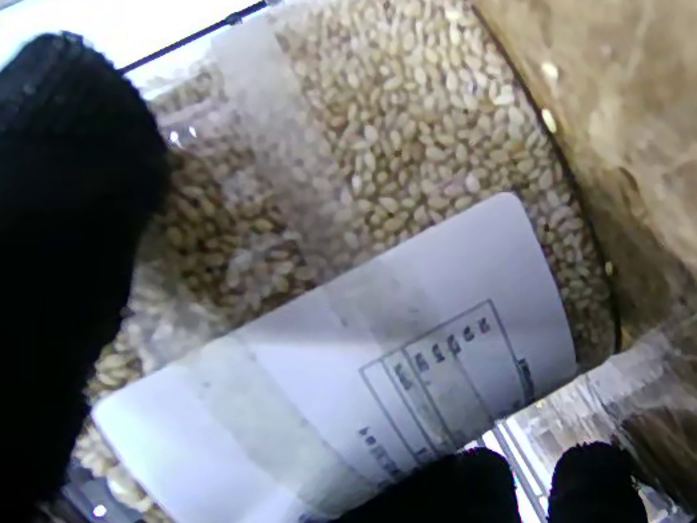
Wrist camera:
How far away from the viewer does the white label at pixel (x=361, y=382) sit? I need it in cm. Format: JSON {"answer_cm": 9.6}
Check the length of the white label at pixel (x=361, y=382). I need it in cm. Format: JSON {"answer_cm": 6.0}
